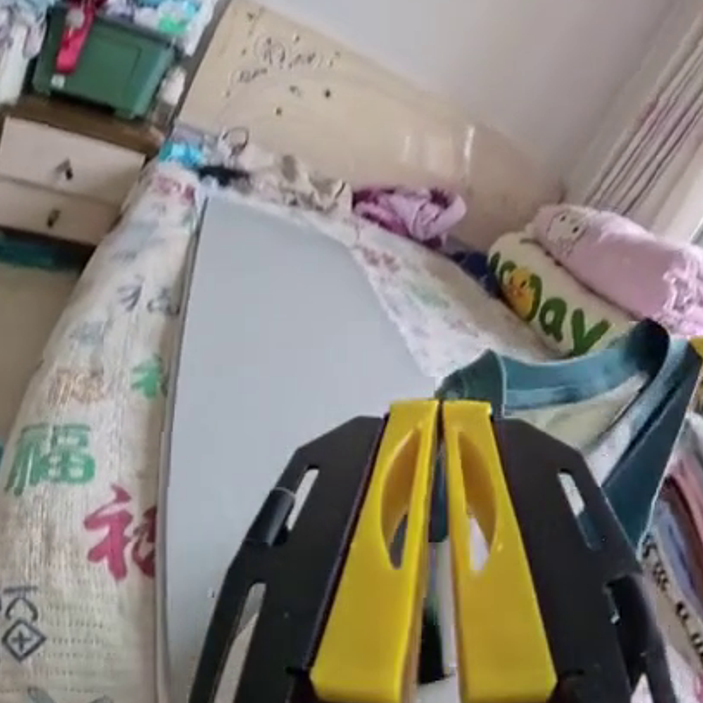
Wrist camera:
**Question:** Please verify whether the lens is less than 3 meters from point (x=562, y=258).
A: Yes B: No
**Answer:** A

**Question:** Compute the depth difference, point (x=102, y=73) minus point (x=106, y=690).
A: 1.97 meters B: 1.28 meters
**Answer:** B

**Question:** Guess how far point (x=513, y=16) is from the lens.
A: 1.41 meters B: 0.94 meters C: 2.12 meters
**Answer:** C

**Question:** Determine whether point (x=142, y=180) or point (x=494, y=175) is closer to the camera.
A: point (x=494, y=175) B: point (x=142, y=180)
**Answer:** B

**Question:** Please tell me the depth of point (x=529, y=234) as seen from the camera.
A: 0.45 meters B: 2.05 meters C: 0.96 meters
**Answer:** B

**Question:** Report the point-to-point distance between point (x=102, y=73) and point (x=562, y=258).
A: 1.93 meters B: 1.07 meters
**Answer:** A

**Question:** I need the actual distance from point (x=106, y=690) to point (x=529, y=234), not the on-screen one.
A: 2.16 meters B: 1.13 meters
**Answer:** A

